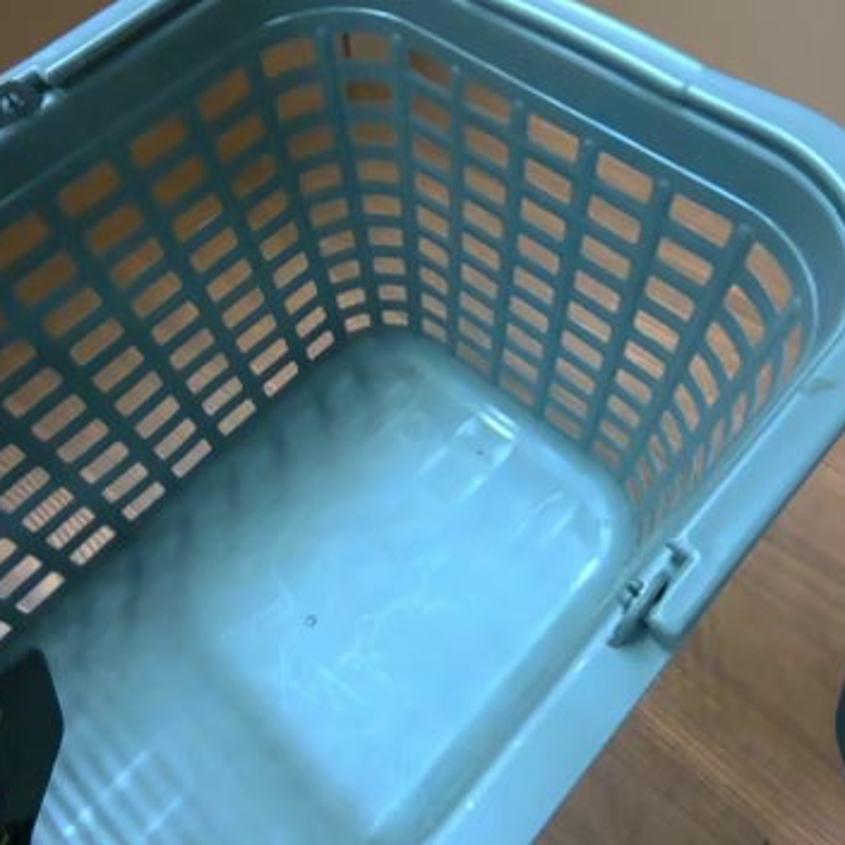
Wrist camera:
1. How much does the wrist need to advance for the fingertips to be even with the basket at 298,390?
386mm
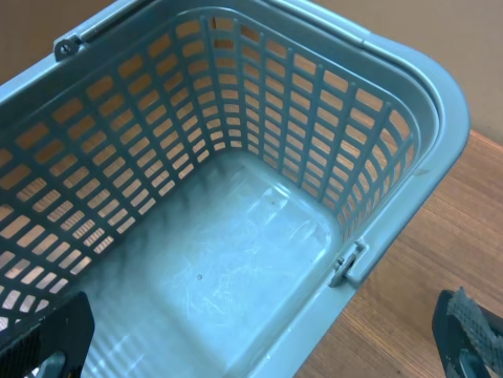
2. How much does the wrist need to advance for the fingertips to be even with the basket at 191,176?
382mm
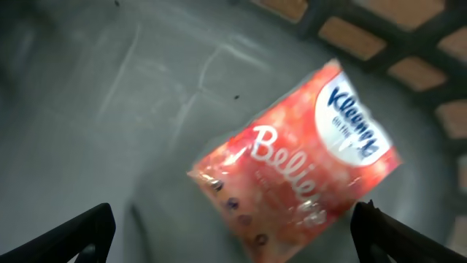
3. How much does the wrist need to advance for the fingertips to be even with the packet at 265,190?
8mm
